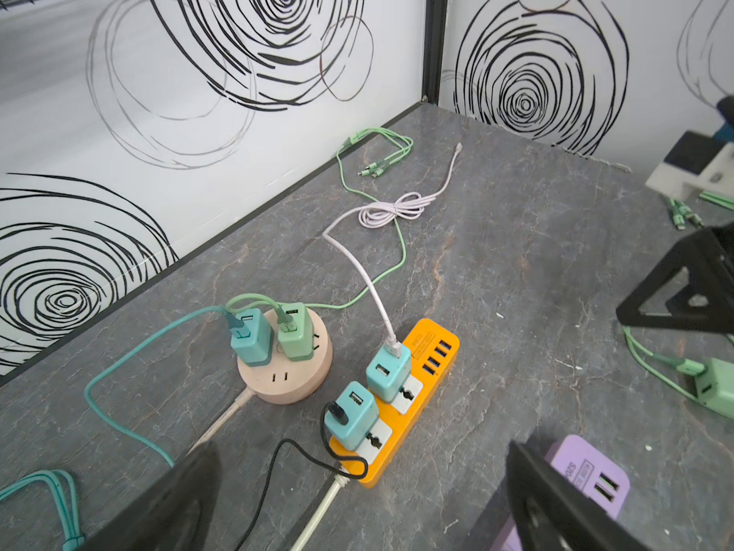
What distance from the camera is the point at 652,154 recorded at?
19.76 inches

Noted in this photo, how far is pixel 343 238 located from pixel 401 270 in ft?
0.341

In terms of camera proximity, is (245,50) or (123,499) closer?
(123,499)

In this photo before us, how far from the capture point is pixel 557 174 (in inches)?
19.68

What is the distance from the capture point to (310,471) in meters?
0.288

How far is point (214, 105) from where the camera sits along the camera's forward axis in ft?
1.435

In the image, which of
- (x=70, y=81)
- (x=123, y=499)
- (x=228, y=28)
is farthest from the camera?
(x=228, y=28)

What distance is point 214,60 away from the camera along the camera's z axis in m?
0.411

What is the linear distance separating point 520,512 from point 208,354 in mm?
372

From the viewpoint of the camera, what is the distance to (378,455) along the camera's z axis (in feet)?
0.867

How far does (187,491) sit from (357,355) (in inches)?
11.06

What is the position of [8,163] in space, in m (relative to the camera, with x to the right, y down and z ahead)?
(-0.388, -0.113, 0.328)

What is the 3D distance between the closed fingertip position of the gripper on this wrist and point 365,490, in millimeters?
224

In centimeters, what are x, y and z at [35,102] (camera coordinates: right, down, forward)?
(-35.0, -17.1, 32.1)

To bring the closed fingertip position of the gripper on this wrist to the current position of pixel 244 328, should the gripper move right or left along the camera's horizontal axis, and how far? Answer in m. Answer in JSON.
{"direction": "left", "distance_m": 0.112}

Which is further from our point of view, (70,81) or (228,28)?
(228,28)

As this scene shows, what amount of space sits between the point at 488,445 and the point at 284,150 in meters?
0.508

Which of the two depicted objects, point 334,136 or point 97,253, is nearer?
point 97,253

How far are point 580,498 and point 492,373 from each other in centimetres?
27.6

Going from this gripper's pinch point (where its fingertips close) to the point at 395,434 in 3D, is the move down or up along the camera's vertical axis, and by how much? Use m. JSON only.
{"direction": "down", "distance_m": 0.080}

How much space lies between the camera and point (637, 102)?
0.480 m

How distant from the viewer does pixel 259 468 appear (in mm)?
293

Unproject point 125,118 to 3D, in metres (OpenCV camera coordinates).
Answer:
(-0.299, -0.181, 0.378)

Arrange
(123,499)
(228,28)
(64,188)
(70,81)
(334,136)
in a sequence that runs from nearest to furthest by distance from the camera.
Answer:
1. (123,499)
2. (70,81)
3. (64,188)
4. (228,28)
5. (334,136)

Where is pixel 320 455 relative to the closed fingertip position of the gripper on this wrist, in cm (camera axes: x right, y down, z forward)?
(-4.3, 11.1, 20.3)

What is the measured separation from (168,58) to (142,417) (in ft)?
1.307

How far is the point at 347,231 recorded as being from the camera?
1.543 ft
